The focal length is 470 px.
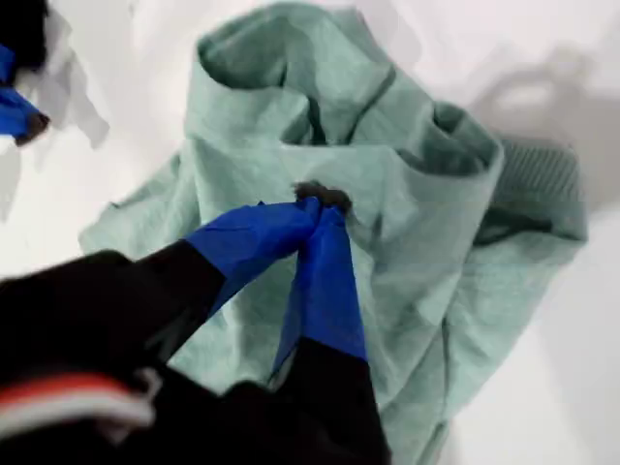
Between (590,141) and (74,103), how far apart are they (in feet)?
1.082

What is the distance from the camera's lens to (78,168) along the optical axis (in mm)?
333

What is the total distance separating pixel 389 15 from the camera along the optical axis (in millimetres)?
226

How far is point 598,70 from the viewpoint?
17.9 centimetres

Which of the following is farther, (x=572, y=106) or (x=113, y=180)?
(x=113, y=180)

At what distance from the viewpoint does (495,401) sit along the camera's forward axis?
7.07 inches

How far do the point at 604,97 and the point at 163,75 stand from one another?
24.4 centimetres

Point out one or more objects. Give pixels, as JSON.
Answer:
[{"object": "t-shirt", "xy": [407, 223]}]

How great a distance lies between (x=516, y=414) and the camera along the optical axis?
0.176m

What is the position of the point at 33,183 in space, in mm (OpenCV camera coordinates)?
(-208, -38, 364)

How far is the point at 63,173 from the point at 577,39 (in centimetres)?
32.2

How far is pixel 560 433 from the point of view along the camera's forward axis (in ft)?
0.553

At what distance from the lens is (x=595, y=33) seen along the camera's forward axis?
0.182 meters

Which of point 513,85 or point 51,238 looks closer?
point 513,85

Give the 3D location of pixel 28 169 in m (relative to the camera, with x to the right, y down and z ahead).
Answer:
(-0.215, -0.050, 0.370)

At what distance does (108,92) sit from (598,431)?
0.332m

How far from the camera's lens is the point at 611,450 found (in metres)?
0.160
